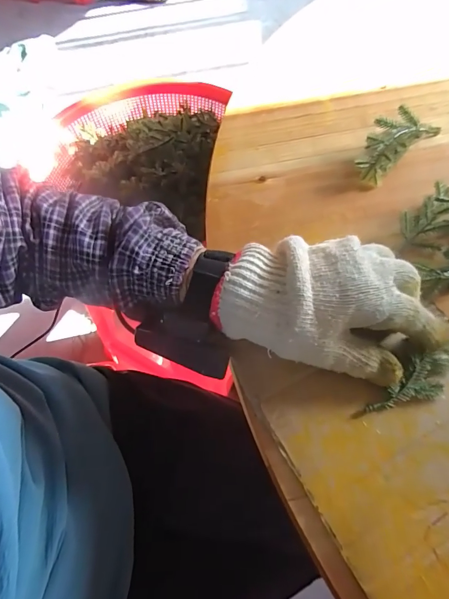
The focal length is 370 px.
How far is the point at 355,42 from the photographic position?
158.6 centimetres

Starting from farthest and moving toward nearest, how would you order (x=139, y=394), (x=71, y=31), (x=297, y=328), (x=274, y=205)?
(x=71, y=31)
(x=139, y=394)
(x=274, y=205)
(x=297, y=328)

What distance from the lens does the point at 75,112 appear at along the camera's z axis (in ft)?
2.168

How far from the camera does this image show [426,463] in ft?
0.854

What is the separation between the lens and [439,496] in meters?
0.252

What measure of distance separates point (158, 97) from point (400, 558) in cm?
75.5

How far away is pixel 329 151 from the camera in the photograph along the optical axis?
1.324 ft

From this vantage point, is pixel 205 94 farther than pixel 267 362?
Yes

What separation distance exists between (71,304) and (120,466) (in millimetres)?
853

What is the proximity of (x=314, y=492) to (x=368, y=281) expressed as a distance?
14.3 centimetres

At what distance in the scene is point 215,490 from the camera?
37.7cm

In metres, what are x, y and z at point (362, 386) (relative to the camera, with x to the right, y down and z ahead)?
(0.101, 0.063, 0.281)

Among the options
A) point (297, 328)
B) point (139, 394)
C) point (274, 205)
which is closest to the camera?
point (297, 328)

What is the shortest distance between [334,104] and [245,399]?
362 mm

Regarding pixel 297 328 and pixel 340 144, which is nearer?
pixel 297 328

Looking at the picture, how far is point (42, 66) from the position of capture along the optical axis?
1563 millimetres

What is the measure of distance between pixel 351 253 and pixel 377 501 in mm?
163

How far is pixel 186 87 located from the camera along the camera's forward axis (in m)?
0.683

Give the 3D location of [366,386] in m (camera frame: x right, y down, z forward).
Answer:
(0.104, 0.063, 0.280)

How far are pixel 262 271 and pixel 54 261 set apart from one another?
0.523 feet

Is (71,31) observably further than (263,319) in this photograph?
Yes

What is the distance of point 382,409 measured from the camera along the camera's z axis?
27.7cm

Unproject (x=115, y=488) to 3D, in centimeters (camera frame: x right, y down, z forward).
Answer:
(-10.4, 17.9, 36.5)
